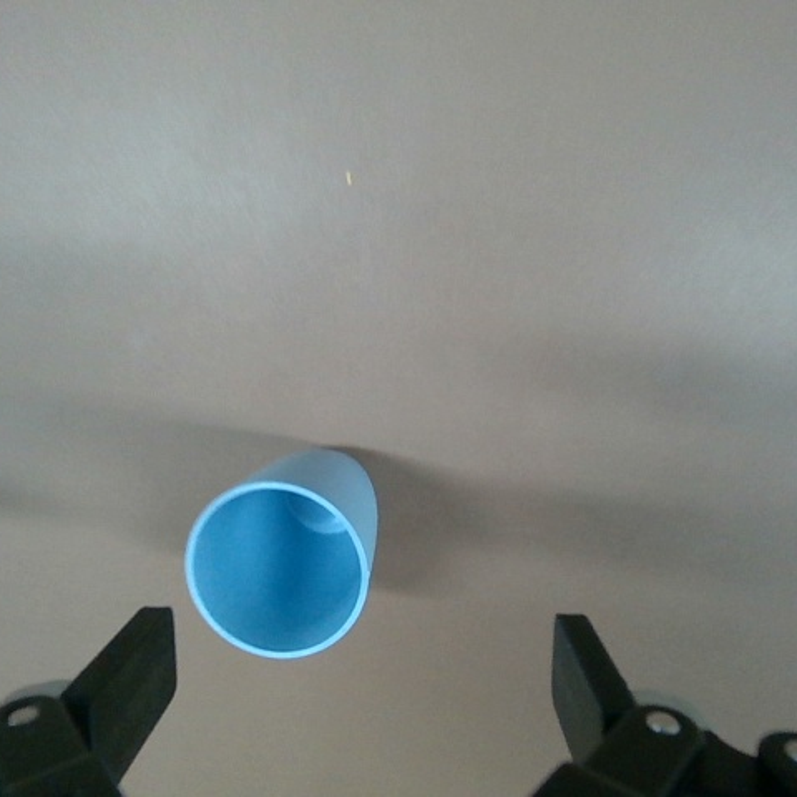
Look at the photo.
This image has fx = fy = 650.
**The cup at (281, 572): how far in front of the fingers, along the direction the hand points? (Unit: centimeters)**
About 16.5 cm

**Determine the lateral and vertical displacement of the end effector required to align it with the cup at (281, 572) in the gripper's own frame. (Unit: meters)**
0.054 m to the left, 0.038 m down

